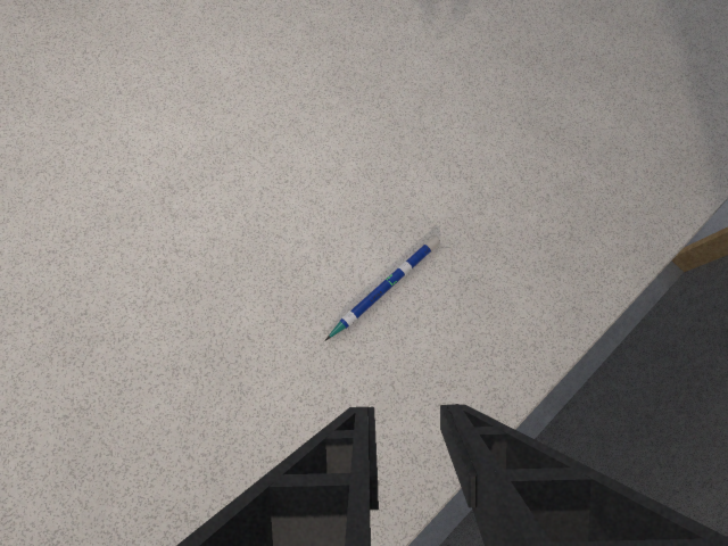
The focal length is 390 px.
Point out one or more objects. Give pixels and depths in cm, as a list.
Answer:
- pen [385,286]: 33.3 cm

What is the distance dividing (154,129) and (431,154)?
27.5 centimetres

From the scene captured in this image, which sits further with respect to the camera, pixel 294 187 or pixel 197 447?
pixel 294 187

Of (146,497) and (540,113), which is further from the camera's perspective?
(540,113)

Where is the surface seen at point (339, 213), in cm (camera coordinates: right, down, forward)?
(-2.3, -5.6, 36.4)

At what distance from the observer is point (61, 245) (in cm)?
33.0

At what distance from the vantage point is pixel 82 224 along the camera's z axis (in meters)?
0.338

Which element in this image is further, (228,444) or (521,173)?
(521,173)

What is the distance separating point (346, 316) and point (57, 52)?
408mm

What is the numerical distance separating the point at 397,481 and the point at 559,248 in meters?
0.255

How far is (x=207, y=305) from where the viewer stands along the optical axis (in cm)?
32.3

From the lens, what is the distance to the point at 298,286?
0.336 meters

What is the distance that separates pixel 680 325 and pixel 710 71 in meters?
0.878

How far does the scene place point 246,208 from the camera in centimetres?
35.7

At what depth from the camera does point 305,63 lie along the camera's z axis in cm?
42.3

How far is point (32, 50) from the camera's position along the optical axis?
1.305 feet

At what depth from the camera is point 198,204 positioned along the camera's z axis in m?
0.354

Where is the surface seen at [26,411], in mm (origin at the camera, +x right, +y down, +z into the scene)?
(-248, 102, 285)
